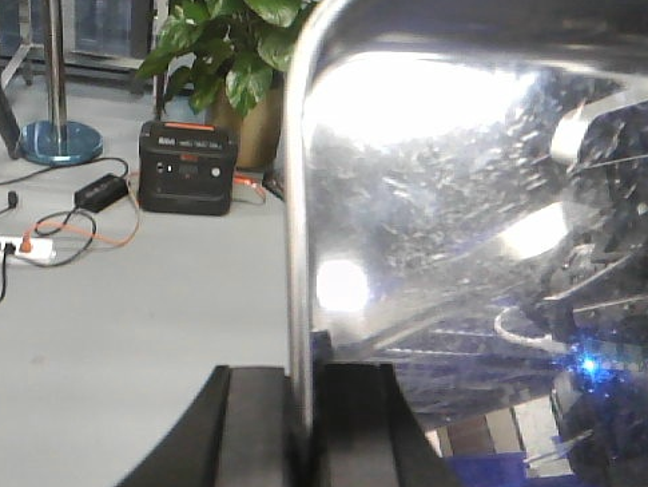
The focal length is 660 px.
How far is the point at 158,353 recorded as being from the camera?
4.883ft

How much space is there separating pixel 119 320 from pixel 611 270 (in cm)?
142.5

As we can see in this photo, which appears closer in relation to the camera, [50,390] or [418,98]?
[418,98]

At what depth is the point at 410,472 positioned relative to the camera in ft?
0.290

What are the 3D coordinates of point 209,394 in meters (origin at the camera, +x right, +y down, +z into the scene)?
(-0.018, 0.024, 0.106)

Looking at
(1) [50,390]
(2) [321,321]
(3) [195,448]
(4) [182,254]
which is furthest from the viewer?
(4) [182,254]

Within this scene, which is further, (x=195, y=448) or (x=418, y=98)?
(x=418, y=98)

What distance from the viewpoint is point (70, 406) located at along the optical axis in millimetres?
1373

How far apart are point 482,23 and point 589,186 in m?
0.055

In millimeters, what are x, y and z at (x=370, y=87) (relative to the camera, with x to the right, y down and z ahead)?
(12, -41, 173)

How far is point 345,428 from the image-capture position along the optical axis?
9.7 centimetres

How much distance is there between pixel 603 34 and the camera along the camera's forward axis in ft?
0.599

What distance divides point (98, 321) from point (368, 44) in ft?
4.599

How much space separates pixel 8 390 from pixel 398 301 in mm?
1309

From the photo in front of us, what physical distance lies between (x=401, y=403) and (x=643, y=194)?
0.124 metres

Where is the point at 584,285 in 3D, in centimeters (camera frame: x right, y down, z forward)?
(7.0, 1.1, 18.4)

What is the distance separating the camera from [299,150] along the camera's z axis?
135mm

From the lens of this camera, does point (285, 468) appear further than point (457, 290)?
No

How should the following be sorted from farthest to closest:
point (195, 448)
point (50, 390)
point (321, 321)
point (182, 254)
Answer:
point (182, 254) > point (50, 390) > point (321, 321) > point (195, 448)

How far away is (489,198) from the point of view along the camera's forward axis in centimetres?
18.0

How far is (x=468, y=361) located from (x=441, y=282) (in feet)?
0.068

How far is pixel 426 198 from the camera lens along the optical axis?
17.5cm

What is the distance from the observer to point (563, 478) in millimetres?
175
